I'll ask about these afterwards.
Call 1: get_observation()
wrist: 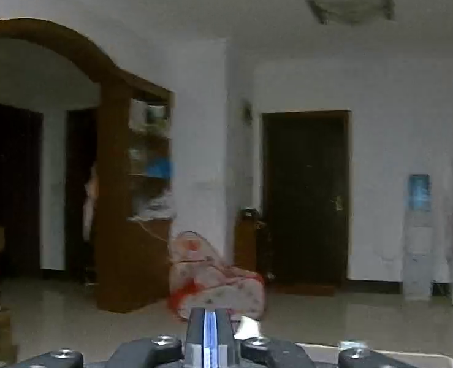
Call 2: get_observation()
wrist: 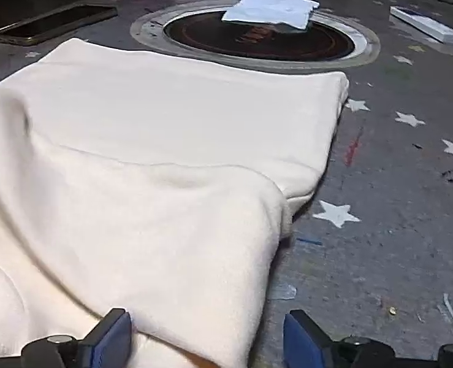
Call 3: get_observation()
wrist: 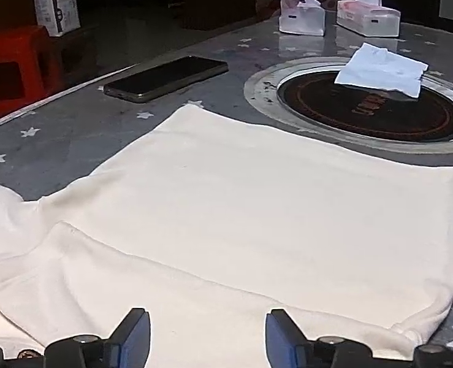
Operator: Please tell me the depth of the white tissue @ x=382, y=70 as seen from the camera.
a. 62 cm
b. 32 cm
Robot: a
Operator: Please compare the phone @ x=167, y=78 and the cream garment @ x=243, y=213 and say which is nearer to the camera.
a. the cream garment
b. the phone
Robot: a
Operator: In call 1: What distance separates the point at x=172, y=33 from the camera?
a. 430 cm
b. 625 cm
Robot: a
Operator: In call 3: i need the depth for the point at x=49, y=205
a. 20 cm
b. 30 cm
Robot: b
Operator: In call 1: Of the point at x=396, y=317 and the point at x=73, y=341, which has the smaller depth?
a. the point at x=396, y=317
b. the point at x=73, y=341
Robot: b
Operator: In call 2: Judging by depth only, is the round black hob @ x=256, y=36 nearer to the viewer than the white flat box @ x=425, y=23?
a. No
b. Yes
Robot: b
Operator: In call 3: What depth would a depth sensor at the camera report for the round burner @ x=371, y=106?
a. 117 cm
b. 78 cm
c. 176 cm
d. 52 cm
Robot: d
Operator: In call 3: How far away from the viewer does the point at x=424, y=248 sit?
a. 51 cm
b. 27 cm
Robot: b
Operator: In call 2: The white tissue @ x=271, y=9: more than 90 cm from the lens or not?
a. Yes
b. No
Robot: b
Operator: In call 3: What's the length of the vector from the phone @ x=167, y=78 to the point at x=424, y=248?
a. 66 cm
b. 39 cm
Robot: b
